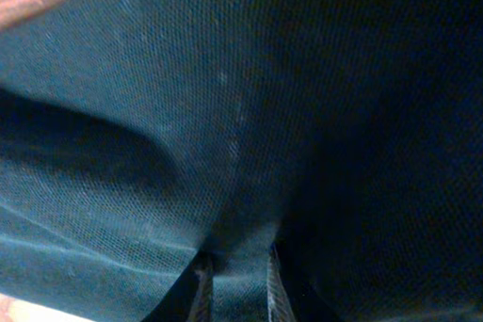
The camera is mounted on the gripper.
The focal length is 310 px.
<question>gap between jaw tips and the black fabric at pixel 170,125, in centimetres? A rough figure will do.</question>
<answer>around 5 centimetres</answer>
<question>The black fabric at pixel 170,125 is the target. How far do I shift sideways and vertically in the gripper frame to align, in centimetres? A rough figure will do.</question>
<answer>left 2 centimetres / up 4 centimetres</answer>
